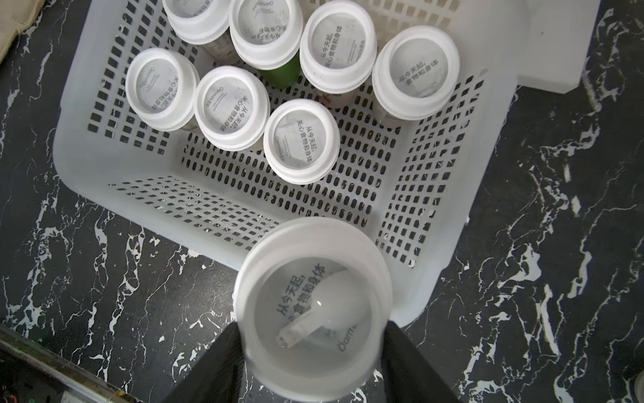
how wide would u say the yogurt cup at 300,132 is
6.9 centimeters
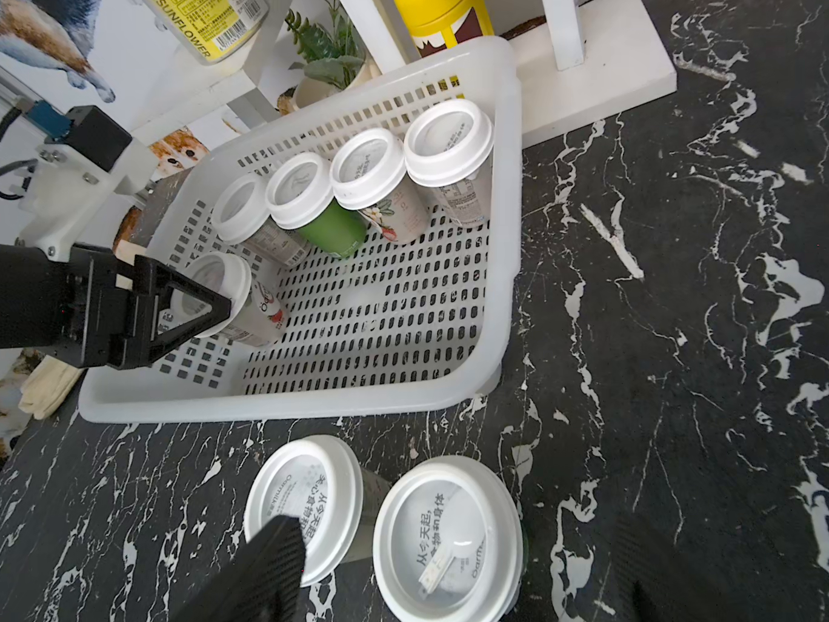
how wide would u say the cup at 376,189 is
6.0 centimeters
